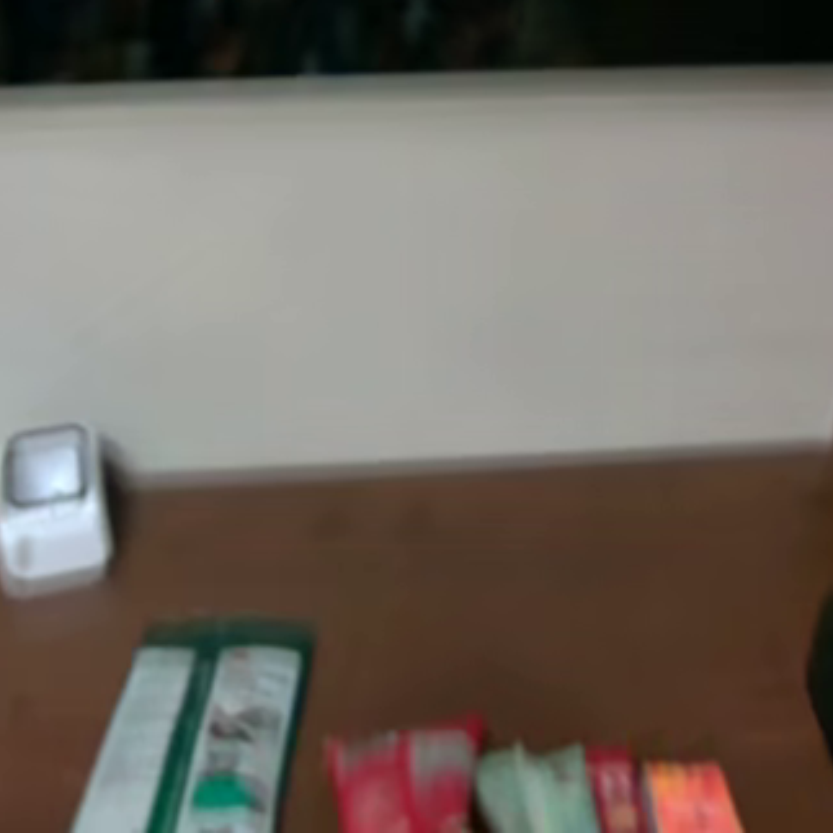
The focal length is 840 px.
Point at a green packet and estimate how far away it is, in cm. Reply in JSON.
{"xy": [192, 764], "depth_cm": 55.0}
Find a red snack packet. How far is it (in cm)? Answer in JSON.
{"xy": [406, 772], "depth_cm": 51.7}
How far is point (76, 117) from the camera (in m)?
0.67
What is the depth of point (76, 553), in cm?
70.2
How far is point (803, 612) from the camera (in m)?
0.68
